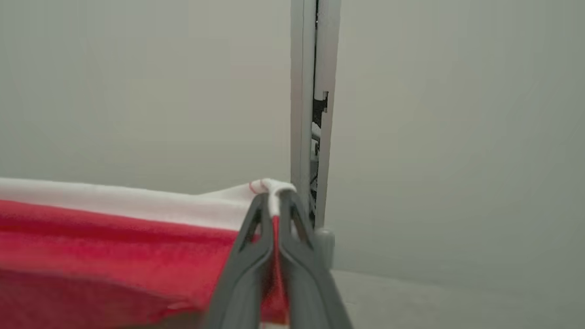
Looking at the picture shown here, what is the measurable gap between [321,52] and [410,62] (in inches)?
5.23

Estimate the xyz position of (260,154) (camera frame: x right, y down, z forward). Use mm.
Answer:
(-60, -18, 583)

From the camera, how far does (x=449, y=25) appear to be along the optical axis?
18.23 inches

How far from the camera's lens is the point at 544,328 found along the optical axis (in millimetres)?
277

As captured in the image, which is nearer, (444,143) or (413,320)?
(413,320)

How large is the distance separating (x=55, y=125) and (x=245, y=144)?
1.350ft

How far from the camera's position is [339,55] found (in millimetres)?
507

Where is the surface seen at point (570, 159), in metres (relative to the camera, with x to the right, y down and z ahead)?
(0.412, -0.008, 0.495)

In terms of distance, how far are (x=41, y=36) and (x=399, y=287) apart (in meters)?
0.715

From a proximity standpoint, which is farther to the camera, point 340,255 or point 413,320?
point 340,255

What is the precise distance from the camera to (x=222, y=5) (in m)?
0.498

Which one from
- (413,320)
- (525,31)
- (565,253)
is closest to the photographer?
(413,320)

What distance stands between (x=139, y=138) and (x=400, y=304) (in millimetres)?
539

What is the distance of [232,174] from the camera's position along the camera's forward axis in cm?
60.9

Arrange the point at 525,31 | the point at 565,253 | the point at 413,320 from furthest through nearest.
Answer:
1. the point at 565,253
2. the point at 525,31
3. the point at 413,320

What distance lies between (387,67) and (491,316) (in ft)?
1.158

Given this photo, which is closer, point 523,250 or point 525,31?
point 525,31

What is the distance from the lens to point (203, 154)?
60.3 centimetres

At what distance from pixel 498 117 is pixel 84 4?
0.691m

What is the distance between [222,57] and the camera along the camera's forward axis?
0.528 meters

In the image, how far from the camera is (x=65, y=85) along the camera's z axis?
1.953ft

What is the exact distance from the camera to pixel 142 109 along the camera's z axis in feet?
1.934

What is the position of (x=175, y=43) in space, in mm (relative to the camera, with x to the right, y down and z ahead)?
(-196, -203, 531)
